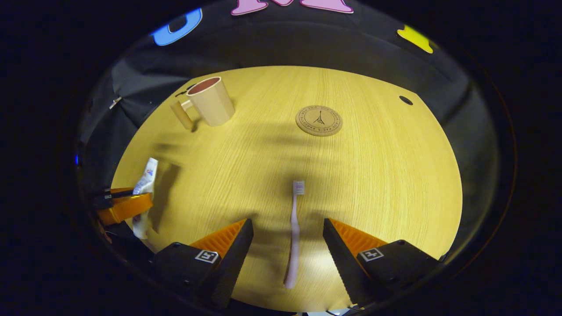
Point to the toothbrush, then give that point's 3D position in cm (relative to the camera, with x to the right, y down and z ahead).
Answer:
[294,232], at (1.6, 10.4, 16.2)

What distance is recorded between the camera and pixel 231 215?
0.18 meters

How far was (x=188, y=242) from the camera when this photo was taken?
0.16 metres

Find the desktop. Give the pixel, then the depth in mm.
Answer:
(373, 184), 184 mm

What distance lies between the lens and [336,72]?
1.250ft

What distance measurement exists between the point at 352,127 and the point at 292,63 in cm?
40.0

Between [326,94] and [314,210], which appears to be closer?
[314,210]

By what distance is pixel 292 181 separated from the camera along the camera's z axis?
202mm

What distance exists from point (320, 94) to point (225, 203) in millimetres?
340

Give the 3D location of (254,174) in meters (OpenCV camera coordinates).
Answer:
(-0.041, 0.021, 0.214)

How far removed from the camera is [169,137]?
290 mm

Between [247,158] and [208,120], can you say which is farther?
[208,120]

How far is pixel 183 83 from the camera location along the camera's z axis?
0.51 meters

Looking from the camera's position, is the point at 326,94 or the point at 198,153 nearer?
the point at 198,153

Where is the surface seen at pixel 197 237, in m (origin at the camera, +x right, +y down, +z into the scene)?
(-0.133, 0.135, 0.165)

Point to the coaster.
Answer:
[318, 120]

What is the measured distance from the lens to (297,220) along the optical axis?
17.2cm

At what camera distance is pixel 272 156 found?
22.8 centimetres

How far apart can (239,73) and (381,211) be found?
640 millimetres

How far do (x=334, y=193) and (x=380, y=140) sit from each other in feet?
0.51
